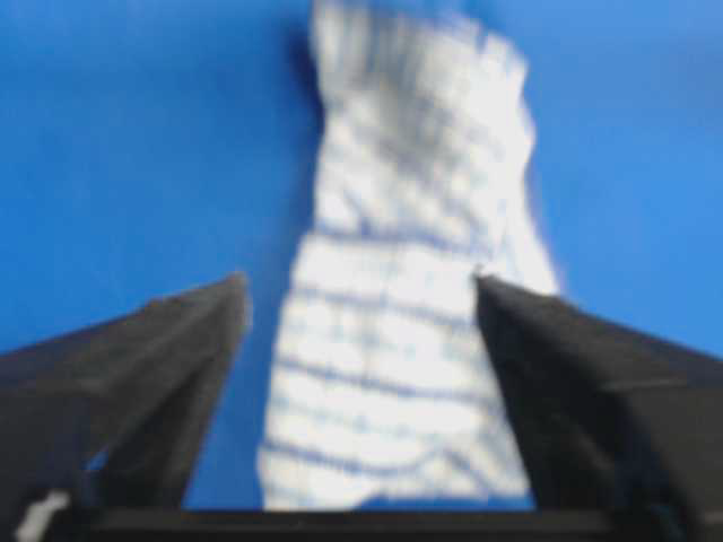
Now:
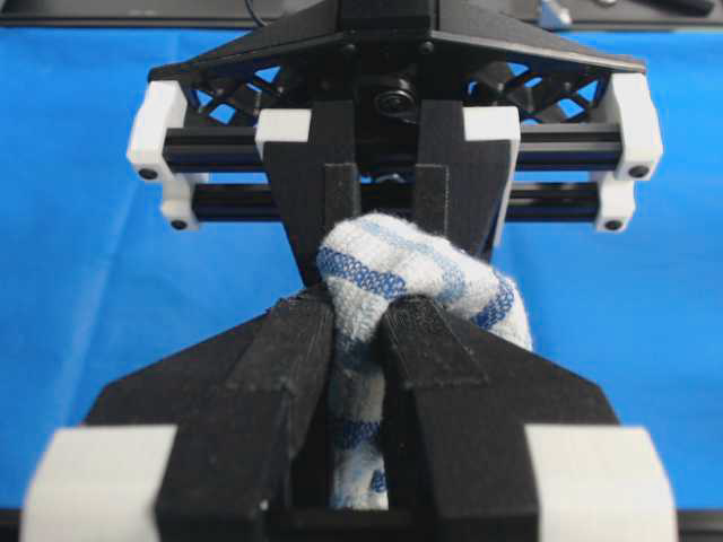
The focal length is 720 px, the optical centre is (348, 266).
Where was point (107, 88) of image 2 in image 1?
out of view
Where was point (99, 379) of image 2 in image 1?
moved
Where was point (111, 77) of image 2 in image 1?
out of view
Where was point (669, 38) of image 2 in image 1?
out of view
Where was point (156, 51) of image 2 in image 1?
out of view
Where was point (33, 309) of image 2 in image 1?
out of view
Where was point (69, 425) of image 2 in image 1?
moved
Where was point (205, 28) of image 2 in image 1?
out of view
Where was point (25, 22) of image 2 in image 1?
out of view
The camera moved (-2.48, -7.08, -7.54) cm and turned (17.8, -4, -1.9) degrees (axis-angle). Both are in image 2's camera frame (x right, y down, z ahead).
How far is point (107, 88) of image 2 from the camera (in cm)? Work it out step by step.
Match in image 1: out of view, so can't triangulate
Depth ≈ 61.0 cm
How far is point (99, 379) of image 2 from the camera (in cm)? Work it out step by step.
Match in image 1: it moved, so can't triangulate
Depth ≈ 10.6 cm
